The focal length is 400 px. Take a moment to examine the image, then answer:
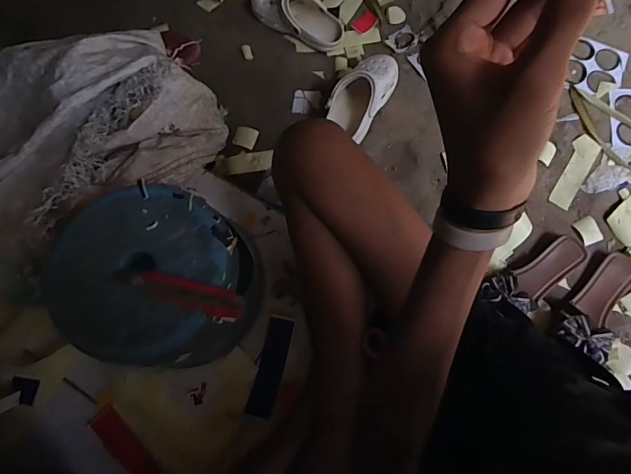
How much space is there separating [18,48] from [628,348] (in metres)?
1.130

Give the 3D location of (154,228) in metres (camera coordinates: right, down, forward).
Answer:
(-0.205, -0.011, 0.540)

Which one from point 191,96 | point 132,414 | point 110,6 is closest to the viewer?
point 132,414

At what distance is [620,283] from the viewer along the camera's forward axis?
0.670m

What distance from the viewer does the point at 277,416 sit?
1.971ft

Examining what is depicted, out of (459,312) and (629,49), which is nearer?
(459,312)

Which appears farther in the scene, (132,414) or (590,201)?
(590,201)

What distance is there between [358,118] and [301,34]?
10.81 inches

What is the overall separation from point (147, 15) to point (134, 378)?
0.824 metres

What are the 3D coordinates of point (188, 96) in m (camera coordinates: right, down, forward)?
(-0.219, -0.247, 0.728)

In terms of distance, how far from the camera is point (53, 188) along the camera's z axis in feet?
2.010

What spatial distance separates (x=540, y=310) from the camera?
69.9cm

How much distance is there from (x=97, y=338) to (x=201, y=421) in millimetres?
212

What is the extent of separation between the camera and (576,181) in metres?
0.746

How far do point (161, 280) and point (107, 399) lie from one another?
25.7 centimetres

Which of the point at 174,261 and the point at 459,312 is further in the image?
the point at 174,261

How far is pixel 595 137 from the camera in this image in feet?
2.489

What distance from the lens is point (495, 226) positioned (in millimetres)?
230

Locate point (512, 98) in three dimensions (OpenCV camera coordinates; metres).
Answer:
(0.095, -0.067, 0.184)

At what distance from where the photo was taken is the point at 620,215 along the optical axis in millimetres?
711

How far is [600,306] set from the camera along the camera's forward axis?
2.171ft

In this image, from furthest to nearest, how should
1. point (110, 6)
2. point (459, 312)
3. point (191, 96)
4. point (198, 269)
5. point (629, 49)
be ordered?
point (110, 6) > point (629, 49) > point (191, 96) > point (198, 269) > point (459, 312)

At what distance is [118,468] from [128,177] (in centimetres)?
44.7
